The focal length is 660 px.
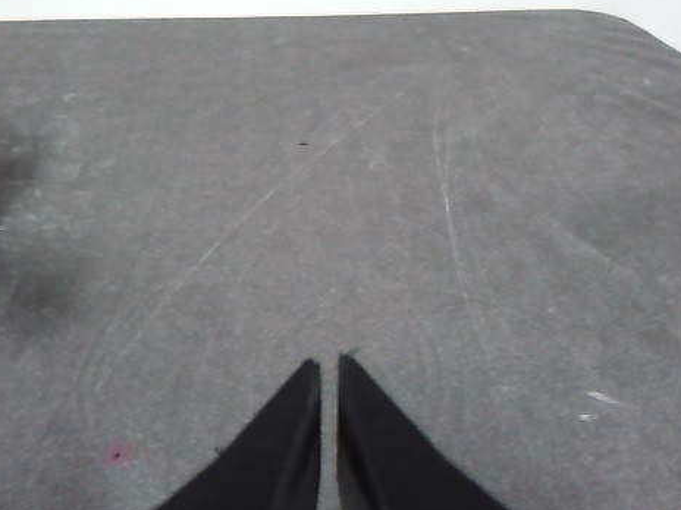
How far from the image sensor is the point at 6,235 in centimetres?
35.1

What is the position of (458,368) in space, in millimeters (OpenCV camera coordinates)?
(51, 49, 290)

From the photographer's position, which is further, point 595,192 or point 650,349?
point 595,192

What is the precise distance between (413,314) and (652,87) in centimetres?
37.6

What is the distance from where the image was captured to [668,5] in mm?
734

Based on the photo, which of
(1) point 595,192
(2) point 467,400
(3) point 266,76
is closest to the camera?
(2) point 467,400

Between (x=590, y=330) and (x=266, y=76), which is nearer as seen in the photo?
(x=590, y=330)

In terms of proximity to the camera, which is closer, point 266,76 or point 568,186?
point 568,186

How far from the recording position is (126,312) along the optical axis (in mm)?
307

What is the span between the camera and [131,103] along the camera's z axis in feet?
1.61

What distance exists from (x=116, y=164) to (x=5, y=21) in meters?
0.33

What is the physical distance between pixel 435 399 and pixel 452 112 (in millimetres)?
288

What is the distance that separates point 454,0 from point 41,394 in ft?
1.94

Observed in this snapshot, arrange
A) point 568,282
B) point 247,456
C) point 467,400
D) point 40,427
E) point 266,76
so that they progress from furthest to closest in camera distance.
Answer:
point 266,76
point 568,282
point 467,400
point 40,427
point 247,456

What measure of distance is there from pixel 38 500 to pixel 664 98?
20.65 inches

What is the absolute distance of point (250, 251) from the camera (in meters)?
0.35

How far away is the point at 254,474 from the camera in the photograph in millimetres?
83

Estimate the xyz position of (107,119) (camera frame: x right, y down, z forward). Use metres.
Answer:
(-0.166, -0.097, 0.467)

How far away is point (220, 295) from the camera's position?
321mm

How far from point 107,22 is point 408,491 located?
0.66 meters

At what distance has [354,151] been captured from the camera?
44.6 cm

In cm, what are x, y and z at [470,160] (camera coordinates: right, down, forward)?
(8.7, -6.4, 44.3)

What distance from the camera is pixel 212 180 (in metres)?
0.41
